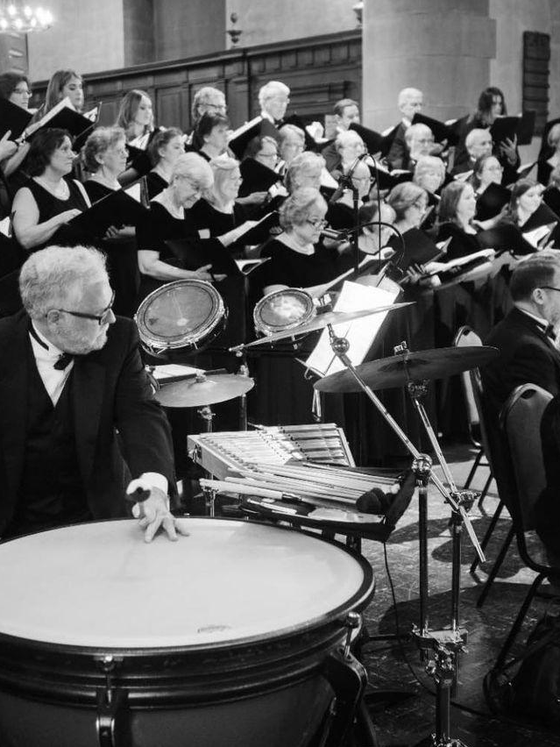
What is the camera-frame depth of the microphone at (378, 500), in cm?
235.4
